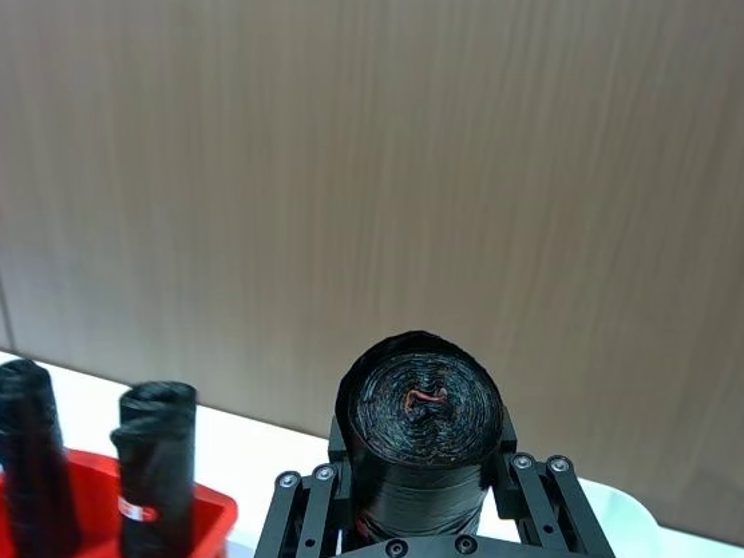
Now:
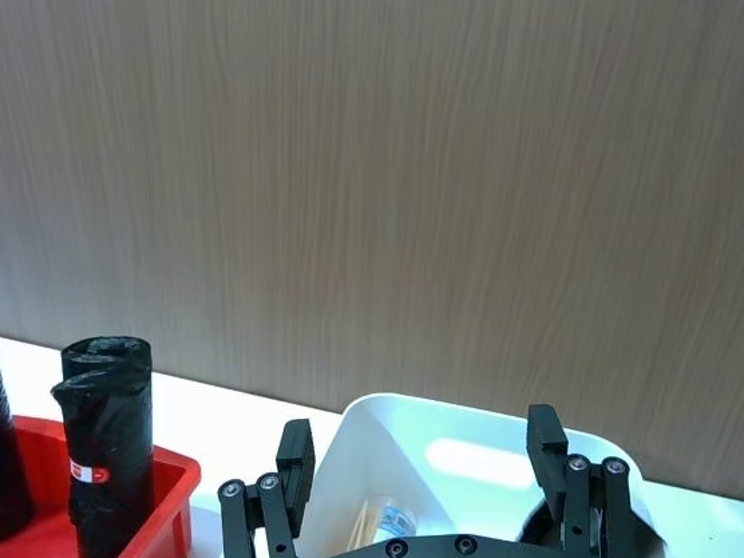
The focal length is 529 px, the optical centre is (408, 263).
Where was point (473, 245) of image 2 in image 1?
[502, 294]
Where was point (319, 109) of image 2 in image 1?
[357, 162]
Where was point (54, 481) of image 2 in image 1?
[101, 512]
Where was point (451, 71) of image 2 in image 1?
[485, 130]
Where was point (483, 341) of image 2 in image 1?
[510, 386]
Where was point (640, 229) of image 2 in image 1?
[667, 284]
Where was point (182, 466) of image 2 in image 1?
[221, 504]
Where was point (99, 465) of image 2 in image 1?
[147, 504]
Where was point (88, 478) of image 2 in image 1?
[137, 516]
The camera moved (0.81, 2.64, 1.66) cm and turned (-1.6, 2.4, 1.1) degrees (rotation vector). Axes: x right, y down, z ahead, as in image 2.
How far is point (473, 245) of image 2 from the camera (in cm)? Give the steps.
In image 1: (502, 294)
Lens distortion: small
With the camera's turn undone = (502, 294) rotated by (1.6, -2.4, -1.1) degrees = (480, 277)
Parallax in y = 277 − 245 = 32 px
Pixels from centre = 277 − 263 = 14 px
Depth = (focal length × move down − pixels from centre × move ahead) / parallax = (529 × 2.64 − 14 × 1.66) / 32 = (1396.56 − 23.24) / 32 = 1373.32 / 32 = 42.9 cm
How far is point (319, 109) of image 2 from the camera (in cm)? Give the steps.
In image 1: (357, 162)
Lens distortion: small
With the camera's turn undone = (357, 162) rotated by (1.6, -2.4, -1.1) degrees = (332, 147)
Parallax in y = 147 − 109 = 38 px
Pixels from centre = 147 − 263 = -116 px
Depth = (focal length × move down − pixels from centre × move ahead) / parallax = (529 × 2.64 − (-116) × 1.66) / 38 = (1396.56 − (-192.56)) / 38 = 1589.12 / 38 = 41.8 cm
